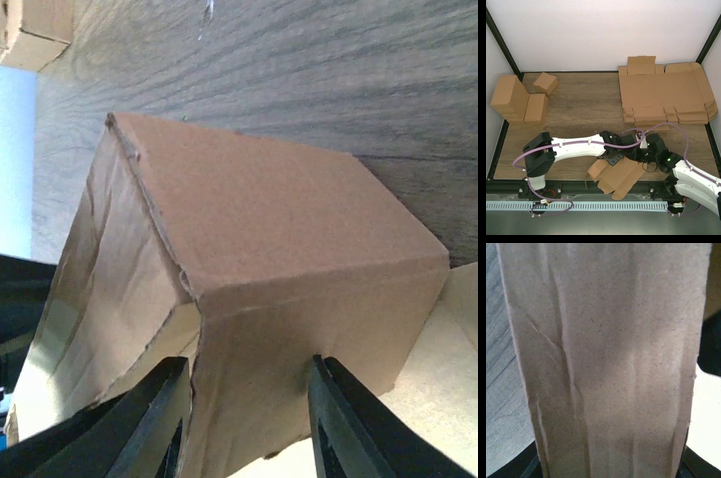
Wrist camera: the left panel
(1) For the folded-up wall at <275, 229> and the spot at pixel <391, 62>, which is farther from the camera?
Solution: the spot at pixel <391, 62>
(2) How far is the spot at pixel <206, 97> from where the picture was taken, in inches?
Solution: 8.9 in
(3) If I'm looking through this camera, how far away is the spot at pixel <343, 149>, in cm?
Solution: 15.0 cm
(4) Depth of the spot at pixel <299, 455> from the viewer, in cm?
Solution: 17.0 cm
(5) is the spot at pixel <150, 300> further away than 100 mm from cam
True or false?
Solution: false
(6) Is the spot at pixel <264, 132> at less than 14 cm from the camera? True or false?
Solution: false
